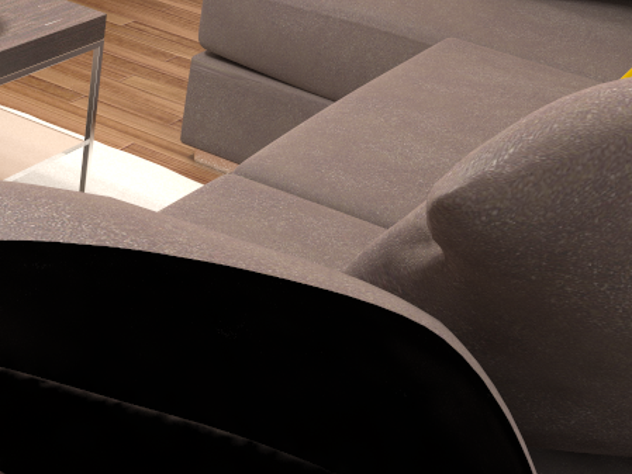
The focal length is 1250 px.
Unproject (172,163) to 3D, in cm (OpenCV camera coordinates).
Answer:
(-38, -19, 330)

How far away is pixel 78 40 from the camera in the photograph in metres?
2.49

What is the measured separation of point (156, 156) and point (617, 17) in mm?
1207

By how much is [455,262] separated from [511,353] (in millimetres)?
156

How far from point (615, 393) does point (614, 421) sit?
57 mm

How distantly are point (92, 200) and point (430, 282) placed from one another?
0.32 m

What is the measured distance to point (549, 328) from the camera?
1.07 meters

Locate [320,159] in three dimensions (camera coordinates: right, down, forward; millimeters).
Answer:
(6, -129, 2092)

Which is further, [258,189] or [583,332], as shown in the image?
[258,189]

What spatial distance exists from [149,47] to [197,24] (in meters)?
0.34

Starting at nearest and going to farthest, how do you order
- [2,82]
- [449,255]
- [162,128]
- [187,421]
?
[449,255] < [187,421] < [2,82] < [162,128]

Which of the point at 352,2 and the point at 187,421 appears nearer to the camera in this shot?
the point at 187,421

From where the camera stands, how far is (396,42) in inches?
115

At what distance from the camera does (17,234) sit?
2.82 ft

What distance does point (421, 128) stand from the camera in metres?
2.25

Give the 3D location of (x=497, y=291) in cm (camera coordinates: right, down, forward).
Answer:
(15, 4, 104)

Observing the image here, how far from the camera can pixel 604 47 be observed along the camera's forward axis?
2.88 m

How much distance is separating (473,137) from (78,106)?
5.31 feet

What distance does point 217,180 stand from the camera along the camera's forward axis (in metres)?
1.97

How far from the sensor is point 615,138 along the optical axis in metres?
0.92

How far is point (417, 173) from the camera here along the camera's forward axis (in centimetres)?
208

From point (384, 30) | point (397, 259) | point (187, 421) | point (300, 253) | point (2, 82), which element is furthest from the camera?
point (384, 30)

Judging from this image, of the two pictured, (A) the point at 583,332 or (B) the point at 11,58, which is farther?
(B) the point at 11,58
